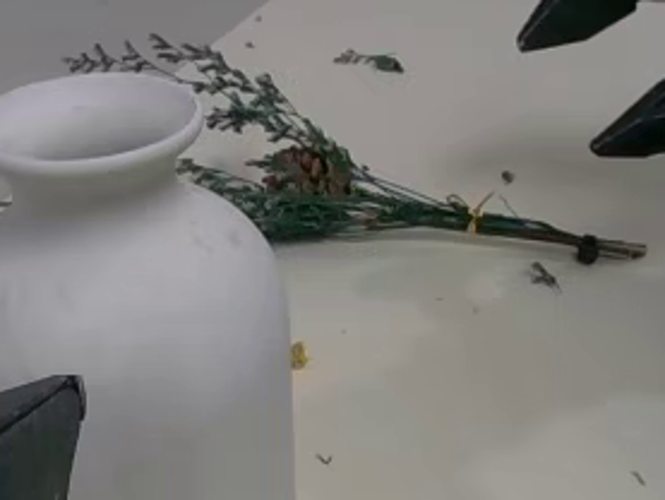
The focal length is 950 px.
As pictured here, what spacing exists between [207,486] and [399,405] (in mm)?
126

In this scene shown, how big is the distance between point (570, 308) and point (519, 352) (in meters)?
0.04

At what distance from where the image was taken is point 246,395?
0.668ft

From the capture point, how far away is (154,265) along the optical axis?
0.607 ft

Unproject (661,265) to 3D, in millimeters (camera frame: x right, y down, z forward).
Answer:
(137, 7, 397)

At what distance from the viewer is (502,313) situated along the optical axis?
36.8 centimetres

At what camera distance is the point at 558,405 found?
0.32 m

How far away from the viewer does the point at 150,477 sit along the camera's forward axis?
7.66 inches

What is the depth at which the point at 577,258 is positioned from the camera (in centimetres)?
40.2

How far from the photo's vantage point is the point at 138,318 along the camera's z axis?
0.600ft

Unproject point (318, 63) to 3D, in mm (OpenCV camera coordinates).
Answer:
(-9, -114, 600)

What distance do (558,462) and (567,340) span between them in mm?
68

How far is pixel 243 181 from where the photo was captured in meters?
0.46

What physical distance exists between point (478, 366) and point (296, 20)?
0.41 metres

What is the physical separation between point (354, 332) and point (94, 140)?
0.17 metres

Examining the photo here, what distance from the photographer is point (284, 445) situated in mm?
222

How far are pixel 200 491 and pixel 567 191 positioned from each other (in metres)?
0.30

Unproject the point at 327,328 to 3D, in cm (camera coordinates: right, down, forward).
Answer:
(-0.2, 3.0, 36.0)
